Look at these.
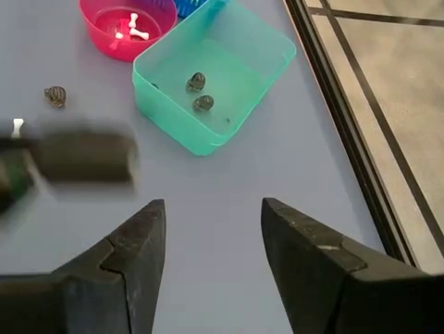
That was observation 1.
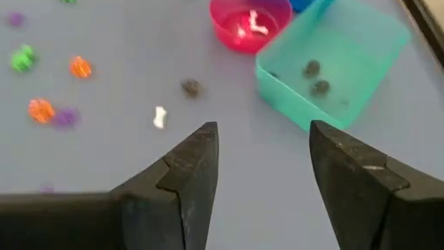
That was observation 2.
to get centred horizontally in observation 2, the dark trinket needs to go left.
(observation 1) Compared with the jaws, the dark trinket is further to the left in the image.
